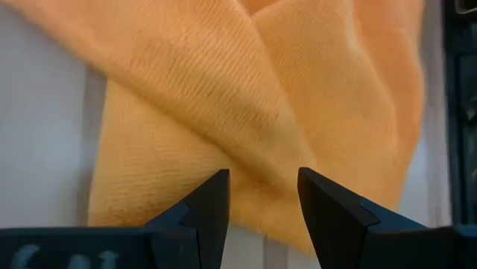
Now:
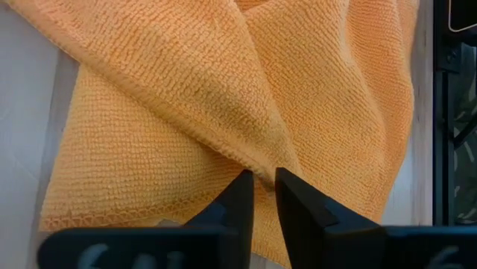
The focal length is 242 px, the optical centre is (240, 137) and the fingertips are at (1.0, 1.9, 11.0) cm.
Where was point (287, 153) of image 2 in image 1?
[300, 145]
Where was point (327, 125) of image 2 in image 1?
[339, 115]
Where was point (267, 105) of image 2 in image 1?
[278, 100]
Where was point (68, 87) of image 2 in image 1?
[98, 97]
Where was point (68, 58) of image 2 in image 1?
[95, 70]
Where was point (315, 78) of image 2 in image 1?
[325, 71]
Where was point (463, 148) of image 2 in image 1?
out of view
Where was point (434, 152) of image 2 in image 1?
[449, 136]
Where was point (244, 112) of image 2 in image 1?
[256, 109]
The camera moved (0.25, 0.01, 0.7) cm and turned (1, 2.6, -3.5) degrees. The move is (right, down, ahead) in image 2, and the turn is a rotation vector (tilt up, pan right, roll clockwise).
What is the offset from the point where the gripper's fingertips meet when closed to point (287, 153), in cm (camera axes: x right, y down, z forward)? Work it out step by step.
In image 1: (300, 145)
Lens distortion: small
Corrected for the turn = (300, 145) rotated by (-1, -2.6, 3.5) degrees = (288, 152)
Shift in x = 288 - 287 = 1 px, too small to triangulate
Depth by eye ≈ 11.6 cm
Right of the camera = (x - centre x) · depth / focal length = (287 - 240) · 11.6 / 242 = 2.3 cm
Down from the camera = (y - centre y) · depth / focal length = (153 - 137) · 11.6 / 242 = 0.8 cm
From the fingertips = (right, down, depth) - fingertips = (2.3, 0.8, 11.6) - (1.0, 1.9, 11.0) = (1.3, -1.1, 0.6) cm
Is that point where the fingertips would close? maybe
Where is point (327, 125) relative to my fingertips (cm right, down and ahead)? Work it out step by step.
In image 1: (339, 115)
Lens distortion: small
Corrected for the turn = (339, 115) rotated by (-1, -2.6, 3.5) degrees = (327, 125)
Shift in x = 327 - 327 = 0 px, too small to triangulate
Depth by eye ≈ 13.2 cm
Right of the camera = (x - centre x) · depth / focal length = (327 - 240) · 13.2 / 242 = 4.7 cm
Down from the camera = (y - centre y) · depth / focal length = (125 - 137) · 13.2 / 242 = -0.7 cm
From the fingertips = (right, down, depth) - fingertips = (4.7, -0.7, 13.2) - (1.0, 1.9, 11.0) = (3.7, -2.6, 2.2) cm
Is that point where the fingertips would close? no
